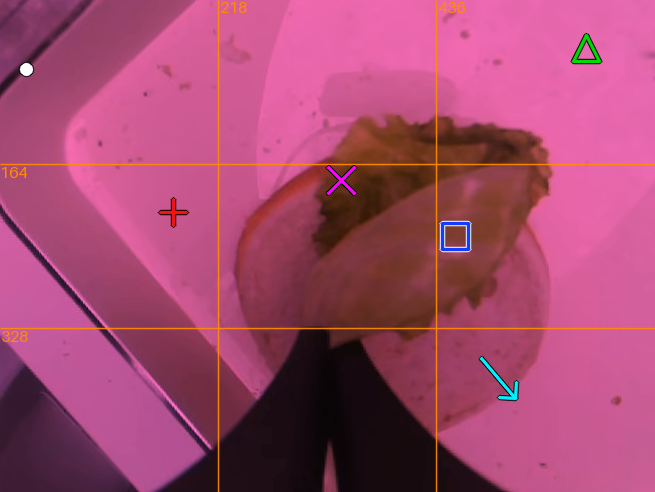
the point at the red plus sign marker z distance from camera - 6.6 in.
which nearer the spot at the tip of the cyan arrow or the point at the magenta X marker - The point at the magenta X marker.
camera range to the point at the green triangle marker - 5.5 in.
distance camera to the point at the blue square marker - 4.4 in.
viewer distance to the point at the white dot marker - 5.5 in.
